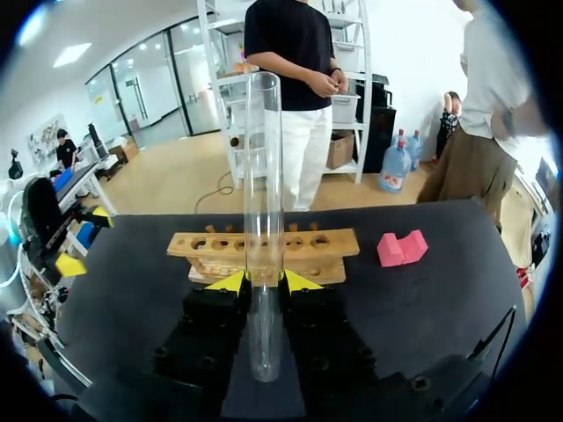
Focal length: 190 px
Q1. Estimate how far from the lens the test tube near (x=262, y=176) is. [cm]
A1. 9.4 cm.

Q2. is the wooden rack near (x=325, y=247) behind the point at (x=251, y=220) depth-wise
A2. Yes.

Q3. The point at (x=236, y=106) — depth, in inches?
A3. 47.2 in.

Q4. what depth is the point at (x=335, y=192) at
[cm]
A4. 156.1 cm.

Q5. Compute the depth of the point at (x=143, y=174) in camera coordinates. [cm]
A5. 229.2 cm.

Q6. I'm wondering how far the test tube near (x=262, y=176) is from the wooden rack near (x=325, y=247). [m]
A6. 0.141 m.

